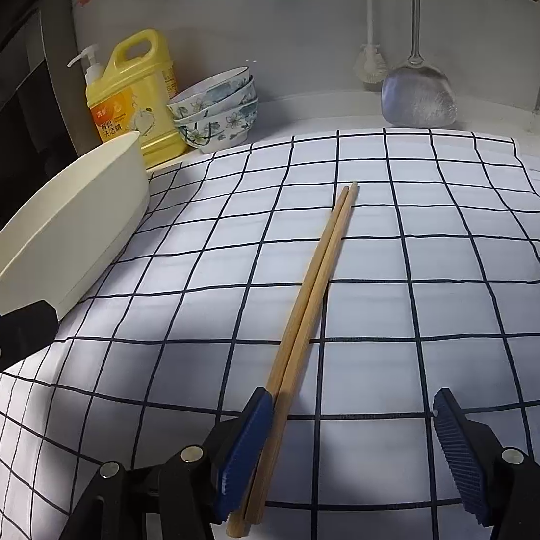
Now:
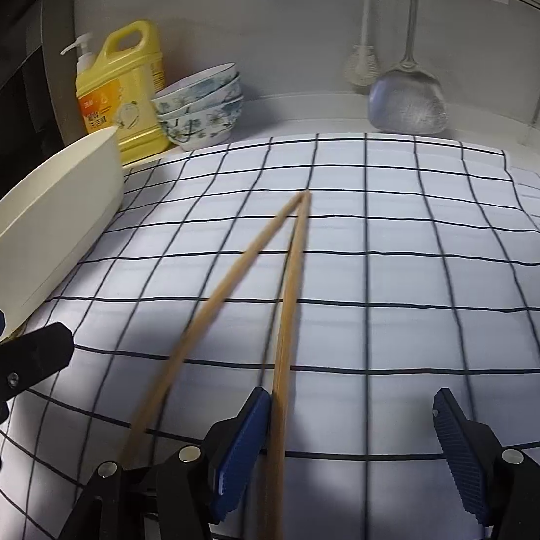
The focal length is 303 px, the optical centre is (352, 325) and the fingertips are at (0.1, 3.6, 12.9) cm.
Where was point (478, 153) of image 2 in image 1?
[489, 142]
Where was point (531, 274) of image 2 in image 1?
out of view
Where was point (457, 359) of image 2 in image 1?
[493, 324]
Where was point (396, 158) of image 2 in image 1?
[415, 150]
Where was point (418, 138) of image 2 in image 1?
[432, 130]
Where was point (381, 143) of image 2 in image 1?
[399, 137]
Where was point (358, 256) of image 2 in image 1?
[393, 240]
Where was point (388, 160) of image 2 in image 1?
[407, 152]
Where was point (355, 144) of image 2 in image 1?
[375, 139]
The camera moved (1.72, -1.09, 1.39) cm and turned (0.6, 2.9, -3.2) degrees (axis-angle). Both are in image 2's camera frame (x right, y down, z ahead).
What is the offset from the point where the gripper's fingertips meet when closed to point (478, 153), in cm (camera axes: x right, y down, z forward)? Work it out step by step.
In image 1: (489, 142)
Lens distortion: too large to triangulate
Depth by eye ≈ 24.4 cm
Right of the camera ≈ 12.4 cm
Down from the camera ≈ -17.0 cm
From the fingertips = (right, down, depth) - fingertips = (12.4, -17.0, 24.4) - (0.1, 3.6, 12.9) = (12.3, -20.6, 11.5) cm
Would the fingertips close on that exact spot? no
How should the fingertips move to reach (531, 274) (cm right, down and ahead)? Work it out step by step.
In image 1: out of view, so can't triangulate
Depth by eye ≈ 17.2 cm
Right of the camera ≈ 11.8 cm
Down from the camera ≈ -3.4 cm
From the fingertips = (right, down, depth) - fingertips = (11.8, -3.4, 17.2) - (0.1, 3.6, 12.9) = (11.7, -7.0, 4.3) cm
Would the fingertips close on that exact spot? no
